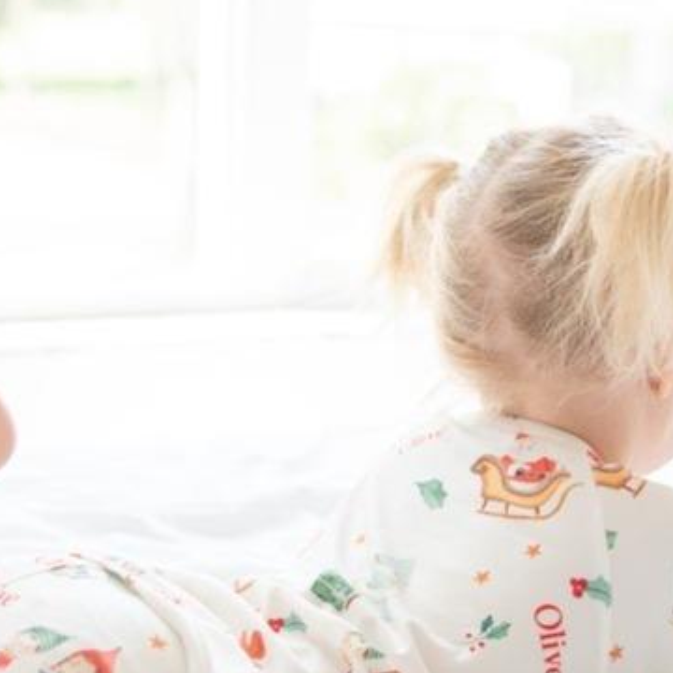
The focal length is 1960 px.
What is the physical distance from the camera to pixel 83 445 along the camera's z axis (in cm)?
212

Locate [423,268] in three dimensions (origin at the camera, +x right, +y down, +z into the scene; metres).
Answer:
(0.06, -0.05, 1.47)

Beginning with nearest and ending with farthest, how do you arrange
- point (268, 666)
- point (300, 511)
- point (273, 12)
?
point (268, 666), point (300, 511), point (273, 12)

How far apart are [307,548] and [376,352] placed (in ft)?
3.46

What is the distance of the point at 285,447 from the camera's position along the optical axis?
197 cm

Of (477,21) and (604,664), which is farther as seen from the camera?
(477,21)

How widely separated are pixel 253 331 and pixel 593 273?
1.26 metres

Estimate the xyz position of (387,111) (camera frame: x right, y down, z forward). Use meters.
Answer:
(0.07, -0.30, 2.66)

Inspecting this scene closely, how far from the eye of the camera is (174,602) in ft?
4.02

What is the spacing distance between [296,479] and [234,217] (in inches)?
29.2

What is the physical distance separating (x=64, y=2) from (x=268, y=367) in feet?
1.71

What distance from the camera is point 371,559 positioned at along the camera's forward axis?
1341 millimetres

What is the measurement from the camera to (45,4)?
8.03ft

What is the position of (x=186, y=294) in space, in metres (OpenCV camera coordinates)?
(-0.20, -0.05, 2.56)

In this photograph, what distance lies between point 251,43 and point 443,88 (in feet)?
1.08

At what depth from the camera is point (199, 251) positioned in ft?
8.56

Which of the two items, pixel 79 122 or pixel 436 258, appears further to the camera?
pixel 79 122

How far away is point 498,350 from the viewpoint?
1361 millimetres

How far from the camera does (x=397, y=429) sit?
83.1 inches

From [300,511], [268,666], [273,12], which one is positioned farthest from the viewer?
[273,12]

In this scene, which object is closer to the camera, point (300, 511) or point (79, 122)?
point (300, 511)

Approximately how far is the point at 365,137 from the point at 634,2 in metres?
0.43

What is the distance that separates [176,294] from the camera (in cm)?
256
